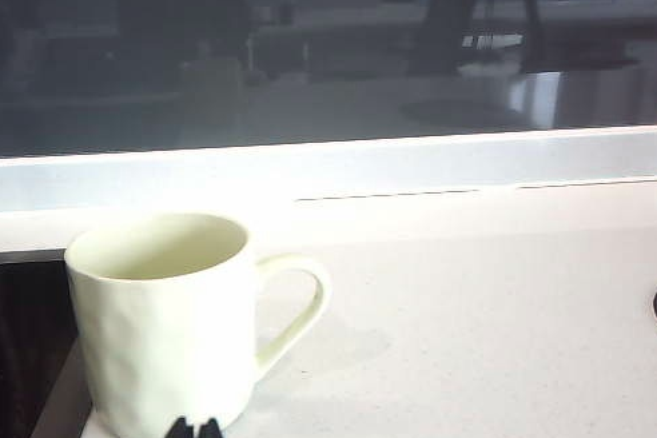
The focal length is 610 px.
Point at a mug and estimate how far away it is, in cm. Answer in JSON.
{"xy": [166, 286], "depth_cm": 25.5}
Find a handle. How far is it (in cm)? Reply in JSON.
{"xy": [270, 266], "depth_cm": 30.0}
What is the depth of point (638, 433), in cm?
28.6
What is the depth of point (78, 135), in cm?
61.7
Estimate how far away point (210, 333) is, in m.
0.272
